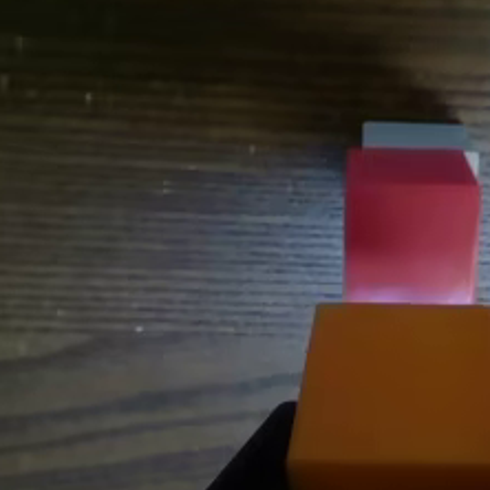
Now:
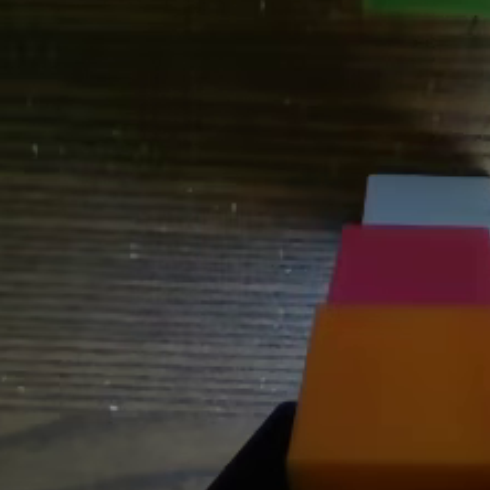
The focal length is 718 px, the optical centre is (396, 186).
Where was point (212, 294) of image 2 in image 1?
[231, 225]
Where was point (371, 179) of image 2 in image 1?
[366, 126]
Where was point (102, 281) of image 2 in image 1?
[137, 214]
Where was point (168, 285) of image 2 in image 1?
[194, 218]
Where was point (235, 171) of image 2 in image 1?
[254, 118]
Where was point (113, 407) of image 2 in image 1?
[139, 328]
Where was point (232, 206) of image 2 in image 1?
[251, 148]
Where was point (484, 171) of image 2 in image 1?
[458, 119]
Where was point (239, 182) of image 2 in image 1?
[257, 127]
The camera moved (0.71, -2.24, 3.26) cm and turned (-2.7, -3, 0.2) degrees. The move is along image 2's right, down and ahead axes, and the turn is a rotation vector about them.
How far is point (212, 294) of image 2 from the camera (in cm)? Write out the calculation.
Match in image 1: (231, 225)
Lens distortion: small
With the camera's turn undone = (231, 225) rotated by (2.7, 3, -0.2) degrees = (270, 191)
Disparity in y = 191 - 294 = -103 px
Pixels from centre = 191 - 186 = 5 px
Depth = (focal length × move down - pixels from centre × move ahead) / disparity = (718 × (-2.24) - 5 × 3.26) / (-103) = (-1608.32 - 16.3) / (-103) = -1624.62 / (-103) = 15.8 cm
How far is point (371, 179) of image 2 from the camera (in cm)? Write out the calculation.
Match in image 1: (366, 126)
Lens distortion: small
With the camera's turn undone = (366, 126) rotated by (2.7, 3, -0.2) degrees = (403, 92)
Disparity in y = 92 - 179 = -87 px
Pixels from centre = 92 - 186 = -94 px
Depth = (focal length × move down - pixels from centre × move ahead) / disparity = (718 × (-2.24) - (-94) × 3.26) / (-87) = (-1608.32 - (-306.44)) / (-87) = -1301.88 / (-87) = 15.0 cm
